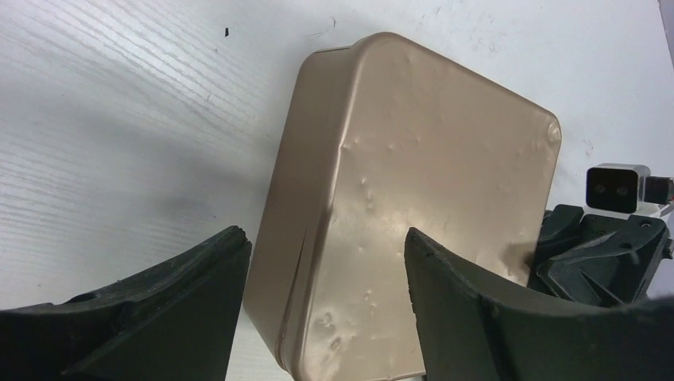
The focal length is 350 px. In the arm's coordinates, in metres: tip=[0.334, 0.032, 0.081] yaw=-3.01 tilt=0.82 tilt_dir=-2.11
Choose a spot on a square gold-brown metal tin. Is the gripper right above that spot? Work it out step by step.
Square gold-brown metal tin: at (417, 148)
Going straight down, the gripper lands at: (306, 223)
Offset right in the picture ≈ 0.059 m
Offset up in the picture ≈ 0.033 m
Picture right, in the arm's axes = (cos(yaw), sin(yaw)) = (cos(-3.01), sin(-3.01)) = (-0.991, -0.131)
Picture up, in the arm's axes = (-sin(yaw), cos(yaw)) = (0.131, -0.991)
Move = offset right * picture right + offset up * picture up = 0.059 * (-0.991, -0.131) + 0.033 * (0.131, -0.991) = (-0.054, -0.040) m
New position = tip + move = (0.334, 0.032) + (-0.054, -0.040) = (0.280, -0.008) m
Length of the move = sqrt((-0.054)^2 + (-0.040)^2) = 0.067 m
Lined up (within 0.02 m)? 0.067 >= 0.02, so no
